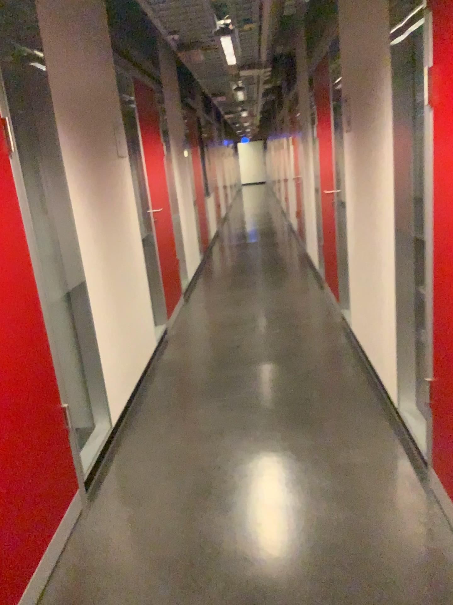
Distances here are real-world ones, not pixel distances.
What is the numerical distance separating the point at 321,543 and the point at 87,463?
117 cm

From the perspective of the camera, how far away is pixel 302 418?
2750 millimetres

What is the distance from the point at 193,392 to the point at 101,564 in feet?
4.65

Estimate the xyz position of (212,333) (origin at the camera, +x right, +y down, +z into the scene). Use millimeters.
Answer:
(-110, 313, 4238)

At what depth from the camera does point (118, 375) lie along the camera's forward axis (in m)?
2.96

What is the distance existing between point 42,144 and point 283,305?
9.73 ft

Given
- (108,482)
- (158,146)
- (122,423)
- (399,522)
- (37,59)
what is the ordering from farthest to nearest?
(158,146) → (122,423) → (108,482) → (37,59) → (399,522)

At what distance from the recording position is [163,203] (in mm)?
4660

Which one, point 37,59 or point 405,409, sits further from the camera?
point 405,409

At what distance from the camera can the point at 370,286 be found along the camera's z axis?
2.95 m

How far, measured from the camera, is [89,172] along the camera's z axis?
107 inches

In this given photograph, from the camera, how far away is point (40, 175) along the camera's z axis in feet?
7.66

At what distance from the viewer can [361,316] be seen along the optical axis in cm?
332

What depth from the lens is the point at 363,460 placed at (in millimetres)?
2326

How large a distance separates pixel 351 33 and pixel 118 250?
184cm

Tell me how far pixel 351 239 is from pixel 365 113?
0.96m

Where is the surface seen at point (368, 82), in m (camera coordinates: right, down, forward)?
(0.72, -1.08, 2.57)

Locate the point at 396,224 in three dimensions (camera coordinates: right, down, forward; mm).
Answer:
(794, -331, 2348)

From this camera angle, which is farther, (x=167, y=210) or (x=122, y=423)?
(x=167, y=210)

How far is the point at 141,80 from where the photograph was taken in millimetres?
4160

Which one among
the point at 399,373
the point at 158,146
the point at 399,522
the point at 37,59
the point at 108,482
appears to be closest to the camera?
the point at 399,522

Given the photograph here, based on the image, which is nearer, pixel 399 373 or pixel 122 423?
pixel 399 373

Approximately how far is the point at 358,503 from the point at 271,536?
0.40 metres
